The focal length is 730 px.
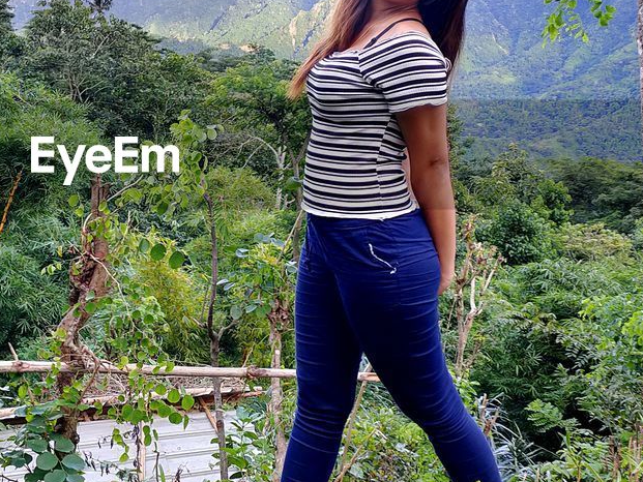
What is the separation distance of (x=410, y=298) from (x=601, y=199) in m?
30.4

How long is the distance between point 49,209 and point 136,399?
39.8 ft

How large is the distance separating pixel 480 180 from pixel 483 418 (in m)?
21.9

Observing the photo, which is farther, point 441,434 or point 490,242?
point 490,242

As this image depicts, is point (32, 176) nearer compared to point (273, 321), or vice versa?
point (273, 321)

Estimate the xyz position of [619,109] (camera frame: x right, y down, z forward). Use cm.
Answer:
(1731, -802, 4605)

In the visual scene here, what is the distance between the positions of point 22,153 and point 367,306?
13.4 m

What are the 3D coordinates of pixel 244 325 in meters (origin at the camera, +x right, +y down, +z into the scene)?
(-0.93, 0.99, 8.81)

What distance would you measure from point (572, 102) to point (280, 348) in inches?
1981

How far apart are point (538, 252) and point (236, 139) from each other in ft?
27.0

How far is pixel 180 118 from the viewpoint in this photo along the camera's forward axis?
202 centimetres

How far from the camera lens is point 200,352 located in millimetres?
9048

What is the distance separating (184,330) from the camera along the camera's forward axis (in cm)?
866

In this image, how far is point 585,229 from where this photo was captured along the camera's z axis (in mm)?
20918

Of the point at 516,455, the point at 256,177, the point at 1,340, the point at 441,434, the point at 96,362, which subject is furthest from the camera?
the point at 256,177

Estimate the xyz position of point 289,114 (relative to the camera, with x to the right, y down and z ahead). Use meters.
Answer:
(-0.86, -3.37, 19.16)

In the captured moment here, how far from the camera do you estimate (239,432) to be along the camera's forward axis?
8.36 ft

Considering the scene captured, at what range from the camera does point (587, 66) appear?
53788 millimetres

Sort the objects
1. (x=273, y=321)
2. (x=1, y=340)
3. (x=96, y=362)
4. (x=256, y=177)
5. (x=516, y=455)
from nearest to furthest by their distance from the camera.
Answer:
(x=96, y=362) < (x=273, y=321) < (x=516, y=455) < (x=1, y=340) < (x=256, y=177)

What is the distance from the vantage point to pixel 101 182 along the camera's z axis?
1946 millimetres

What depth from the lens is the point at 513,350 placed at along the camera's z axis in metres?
9.62

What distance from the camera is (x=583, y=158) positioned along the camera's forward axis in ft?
113

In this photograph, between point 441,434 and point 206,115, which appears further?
point 206,115
